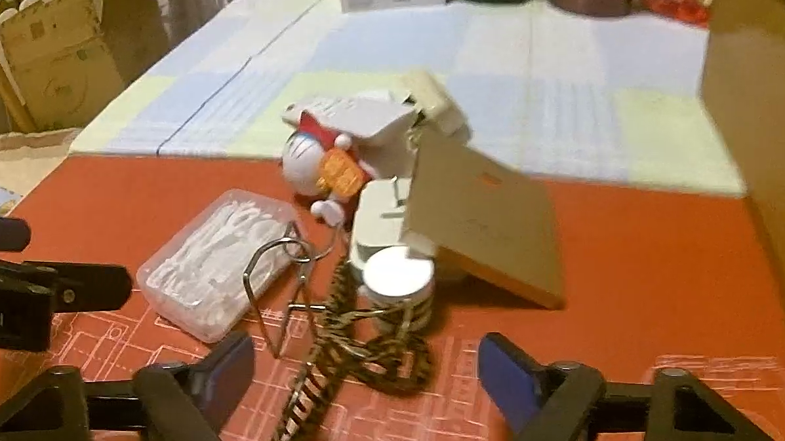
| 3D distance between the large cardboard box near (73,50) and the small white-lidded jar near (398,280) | 116.1 centimetres |
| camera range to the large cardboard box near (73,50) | 99.6 centimetres |
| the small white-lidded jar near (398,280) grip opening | 3.1 centimetres |
